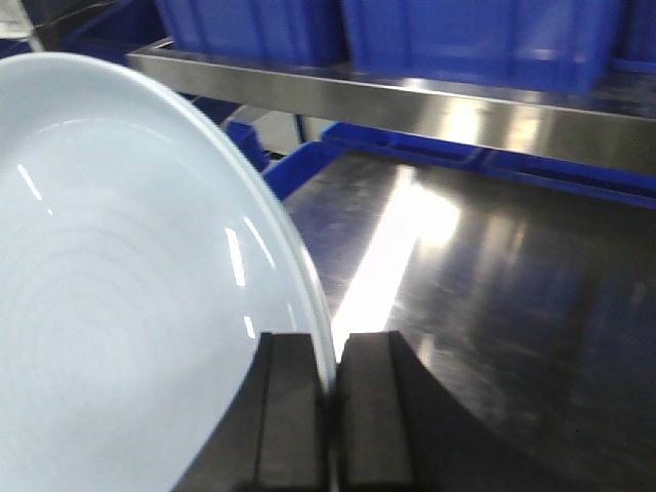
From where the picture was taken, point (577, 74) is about 48.2 centimeters away.
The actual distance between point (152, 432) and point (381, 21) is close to 54.6 centimeters.
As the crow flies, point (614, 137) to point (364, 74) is 28.7 centimeters.
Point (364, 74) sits 62.9 centimeters from the camera.
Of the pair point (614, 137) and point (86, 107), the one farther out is point (614, 137).
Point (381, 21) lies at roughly 59.1 centimeters from the camera.
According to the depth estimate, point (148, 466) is 14.8 centimeters from the camera.
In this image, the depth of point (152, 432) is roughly 15.0 centimeters.
